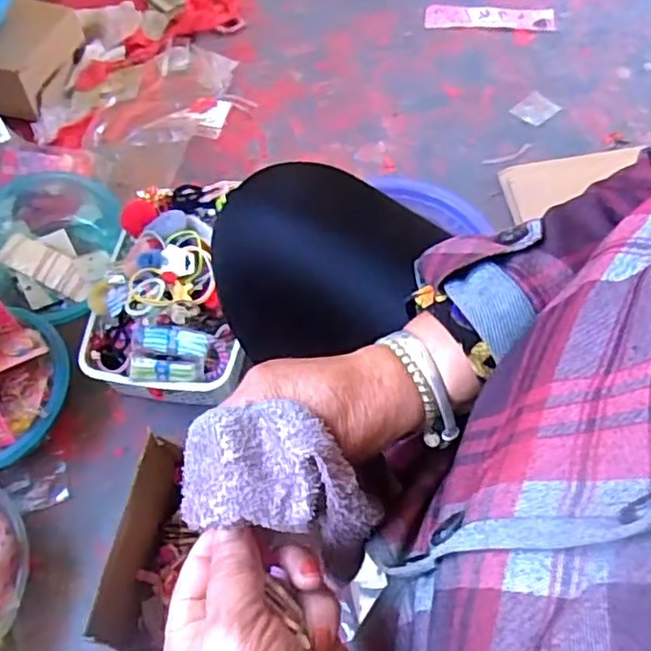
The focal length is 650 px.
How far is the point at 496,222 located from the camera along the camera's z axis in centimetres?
101.9

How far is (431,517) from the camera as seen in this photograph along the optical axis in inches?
12.34

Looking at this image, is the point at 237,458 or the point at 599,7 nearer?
the point at 237,458

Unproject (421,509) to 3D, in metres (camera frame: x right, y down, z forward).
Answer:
(0.047, 0.091, 0.319)

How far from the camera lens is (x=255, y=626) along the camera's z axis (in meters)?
0.247

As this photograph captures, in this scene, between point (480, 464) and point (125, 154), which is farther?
point (125, 154)

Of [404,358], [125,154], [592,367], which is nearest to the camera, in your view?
[592,367]

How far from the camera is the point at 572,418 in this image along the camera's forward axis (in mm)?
208

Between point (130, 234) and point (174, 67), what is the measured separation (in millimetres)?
488

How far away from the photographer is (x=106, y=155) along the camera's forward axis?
1.111 m

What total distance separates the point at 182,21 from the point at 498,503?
4.198 ft

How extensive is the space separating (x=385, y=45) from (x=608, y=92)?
0.407 m

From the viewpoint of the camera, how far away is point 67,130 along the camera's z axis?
1.114 metres

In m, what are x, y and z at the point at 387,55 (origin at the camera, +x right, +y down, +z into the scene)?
(0.115, -0.501, 1.206)

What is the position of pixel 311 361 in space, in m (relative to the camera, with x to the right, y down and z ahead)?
(-0.007, 0.018, 0.319)

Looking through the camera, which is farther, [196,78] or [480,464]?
[196,78]

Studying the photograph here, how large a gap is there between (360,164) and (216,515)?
0.879m

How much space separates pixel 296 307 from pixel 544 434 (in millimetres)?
238

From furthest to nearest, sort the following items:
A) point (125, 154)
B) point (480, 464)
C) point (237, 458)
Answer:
point (125, 154), point (237, 458), point (480, 464)

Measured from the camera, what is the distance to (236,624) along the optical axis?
246mm

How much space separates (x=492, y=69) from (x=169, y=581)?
988 mm

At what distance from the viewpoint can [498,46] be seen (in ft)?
3.903

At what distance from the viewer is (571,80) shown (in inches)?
44.14
